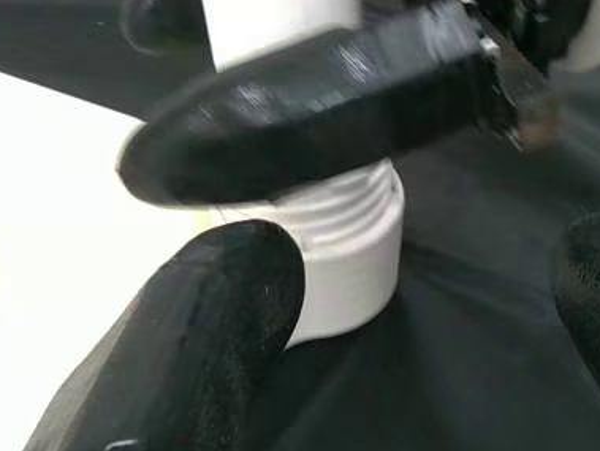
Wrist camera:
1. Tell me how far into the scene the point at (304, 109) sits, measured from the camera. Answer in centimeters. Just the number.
10.1
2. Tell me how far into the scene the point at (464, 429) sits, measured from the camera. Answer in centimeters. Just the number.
19.3
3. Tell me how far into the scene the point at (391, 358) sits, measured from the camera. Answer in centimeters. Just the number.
21.4
